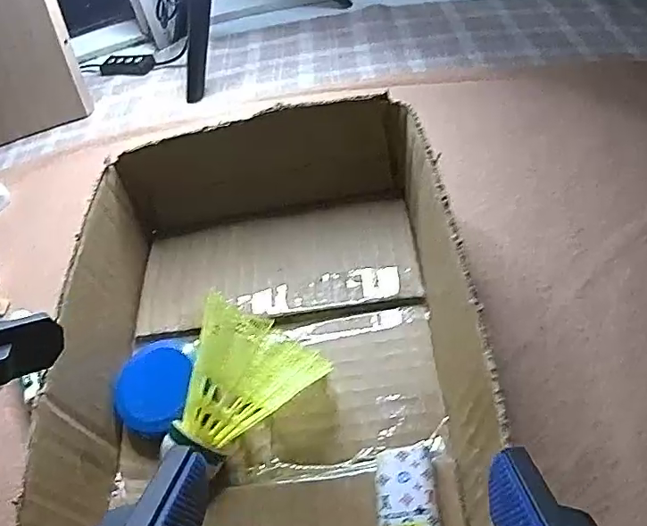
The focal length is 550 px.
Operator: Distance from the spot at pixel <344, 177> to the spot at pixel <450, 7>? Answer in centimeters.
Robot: 27
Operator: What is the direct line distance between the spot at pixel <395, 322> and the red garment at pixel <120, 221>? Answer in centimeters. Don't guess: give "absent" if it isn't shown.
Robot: absent
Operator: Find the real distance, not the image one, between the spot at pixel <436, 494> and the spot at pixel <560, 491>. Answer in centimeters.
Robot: 5
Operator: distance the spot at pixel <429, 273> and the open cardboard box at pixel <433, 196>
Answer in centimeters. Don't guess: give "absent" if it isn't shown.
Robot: 3
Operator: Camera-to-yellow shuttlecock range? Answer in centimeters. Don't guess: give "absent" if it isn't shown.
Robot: 21
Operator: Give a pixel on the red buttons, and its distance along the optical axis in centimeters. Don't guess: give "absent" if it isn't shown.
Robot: absent
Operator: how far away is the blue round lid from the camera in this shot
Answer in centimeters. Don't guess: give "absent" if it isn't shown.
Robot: 23
